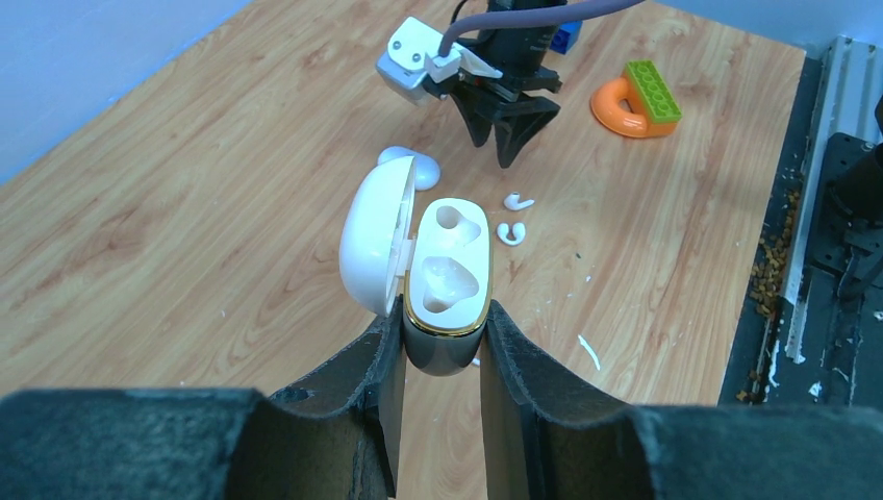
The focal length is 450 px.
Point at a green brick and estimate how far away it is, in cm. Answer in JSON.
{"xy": [641, 72], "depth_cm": 52.6}
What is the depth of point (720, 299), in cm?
42.1
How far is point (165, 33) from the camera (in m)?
0.542
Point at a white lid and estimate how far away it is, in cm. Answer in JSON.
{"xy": [375, 247], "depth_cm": 10.5}
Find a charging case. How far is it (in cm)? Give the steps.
Pixel: (439, 259)
Edges: (349, 212), (486, 315)
Size in the image = √((486 − 349)² + (315 − 212)²) = 171 px
Physical size ≈ 4.1 cm
Depth = focal length × physical size / size in the image = 450 × 4.1 / 171 = 10.8 cm
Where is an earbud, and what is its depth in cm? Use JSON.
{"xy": [520, 229], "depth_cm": 44.0}
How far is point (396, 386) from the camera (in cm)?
11.1
